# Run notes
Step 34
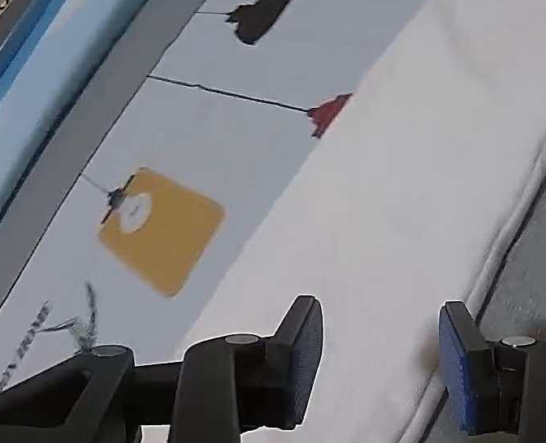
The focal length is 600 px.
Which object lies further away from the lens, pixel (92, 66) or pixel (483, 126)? Pixel (92, 66).
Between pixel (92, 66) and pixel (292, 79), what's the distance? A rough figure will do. Roughly 12 inches.
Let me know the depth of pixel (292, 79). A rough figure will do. Roughly 14 inches.
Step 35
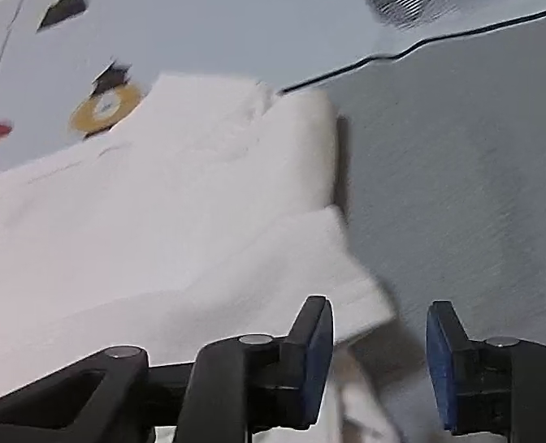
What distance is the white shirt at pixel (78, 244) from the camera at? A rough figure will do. Roughly 14 inches.
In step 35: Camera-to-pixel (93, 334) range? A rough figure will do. Roughly 13 inches.
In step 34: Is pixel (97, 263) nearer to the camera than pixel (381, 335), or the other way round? Pixel (381, 335).
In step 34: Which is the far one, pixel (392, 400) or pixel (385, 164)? Pixel (385, 164).
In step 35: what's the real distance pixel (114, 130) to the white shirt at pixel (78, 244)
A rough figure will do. Roughly 4 inches.
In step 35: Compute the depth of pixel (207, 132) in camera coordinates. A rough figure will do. Roughly 15 inches.
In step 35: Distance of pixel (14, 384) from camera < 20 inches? Yes.
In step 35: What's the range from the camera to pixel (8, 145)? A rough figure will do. Roughly 18 inches.
